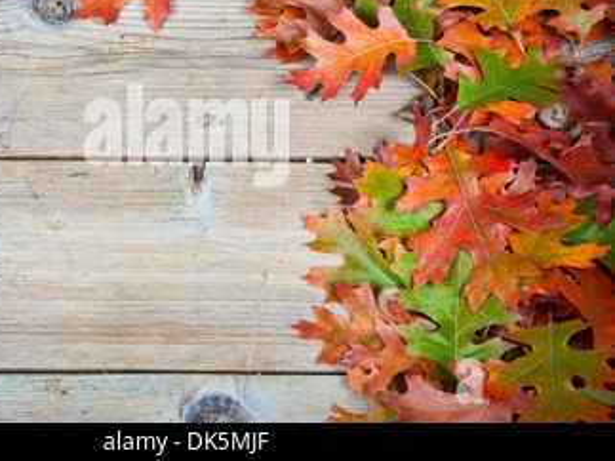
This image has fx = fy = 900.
Q1. What's the distance to the orange oak leaf at (473,223) from the camera position? Give it in cm. Number only.
A1. 61.8

Q2. Is the orange oak leaf at (473,223) small enough across to fit a 4 centimeters opening? Answer yes or no.
A2. No.

Q3. Planning a pinch grasp on the green oak leaf at (452,319): how wide is it? Give it in cm. Number only.
A3. 8.2

